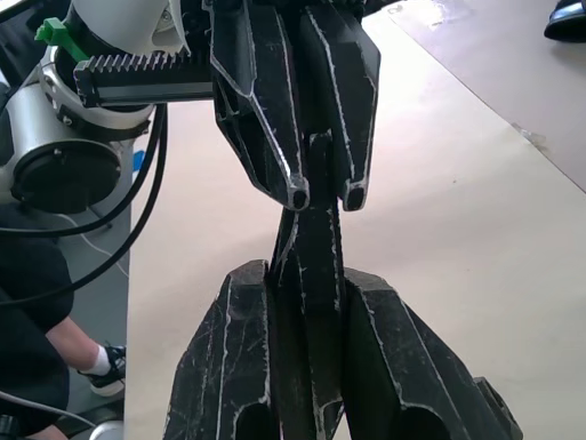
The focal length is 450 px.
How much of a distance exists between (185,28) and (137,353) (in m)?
0.314

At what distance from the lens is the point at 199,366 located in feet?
0.208

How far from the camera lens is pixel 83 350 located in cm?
101.5

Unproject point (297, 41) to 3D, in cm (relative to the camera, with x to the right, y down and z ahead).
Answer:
(0.1, -4.2, 10.5)

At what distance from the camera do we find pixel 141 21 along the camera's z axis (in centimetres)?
20.6

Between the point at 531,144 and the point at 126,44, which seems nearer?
the point at 126,44

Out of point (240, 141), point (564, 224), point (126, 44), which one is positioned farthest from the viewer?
point (564, 224)

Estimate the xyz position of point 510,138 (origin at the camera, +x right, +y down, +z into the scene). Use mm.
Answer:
(195, -73, 410)

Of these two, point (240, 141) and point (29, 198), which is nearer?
point (240, 141)

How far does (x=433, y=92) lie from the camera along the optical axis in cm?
48.8

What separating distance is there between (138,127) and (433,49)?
40.6cm

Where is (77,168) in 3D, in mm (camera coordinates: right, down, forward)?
(-128, -31, 261)

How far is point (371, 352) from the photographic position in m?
0.069

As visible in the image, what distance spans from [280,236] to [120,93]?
0.074 meters

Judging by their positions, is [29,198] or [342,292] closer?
[342,292]

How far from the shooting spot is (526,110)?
0.428 m

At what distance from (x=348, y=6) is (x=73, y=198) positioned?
228 millimetres

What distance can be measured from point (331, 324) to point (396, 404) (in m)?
0.024

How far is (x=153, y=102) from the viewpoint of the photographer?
132 mm

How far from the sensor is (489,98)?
0.454m

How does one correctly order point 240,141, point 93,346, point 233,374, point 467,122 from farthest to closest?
point 93,346
point 467,122
point 240,141
point 233,374

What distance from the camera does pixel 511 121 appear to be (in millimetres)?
425
